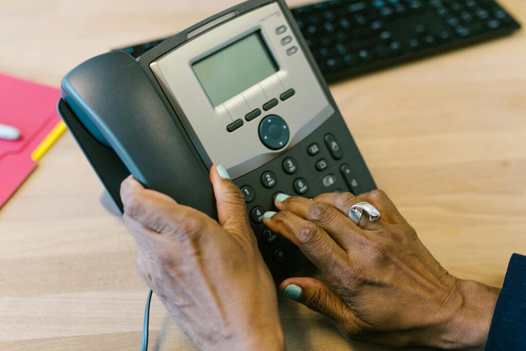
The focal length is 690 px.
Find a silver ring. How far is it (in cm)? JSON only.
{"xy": [361, 210], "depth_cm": 47.9}
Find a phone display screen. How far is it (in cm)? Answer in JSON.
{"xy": [235, 68], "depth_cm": 50.9}
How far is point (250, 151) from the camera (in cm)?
50.0
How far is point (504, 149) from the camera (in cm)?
58.2
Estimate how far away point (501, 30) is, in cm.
66.2
